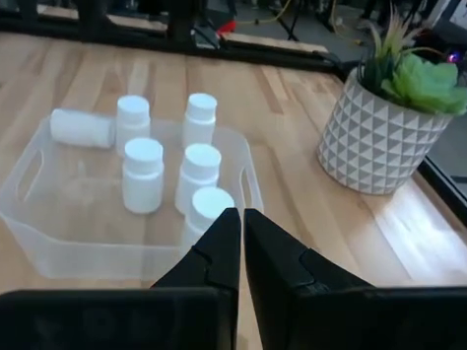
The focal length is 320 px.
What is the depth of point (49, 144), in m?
0.389
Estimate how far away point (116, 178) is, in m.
0.368
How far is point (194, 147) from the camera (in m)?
0.316
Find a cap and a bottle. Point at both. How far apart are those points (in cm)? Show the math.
Cap: pixel (203, 103), depth ≈ 39.3 cm
Bottle: pixel (144, 167), depth ≈ 29.2 cm
Difference in the image plane ≈ 9.3 cm
Depth difference = 39.3 − 29.2 = 10.1 cm
Total distance = √(difference in the image plane² + depth difference²) = √(9.3² + 10.1²) = 13.7 cm
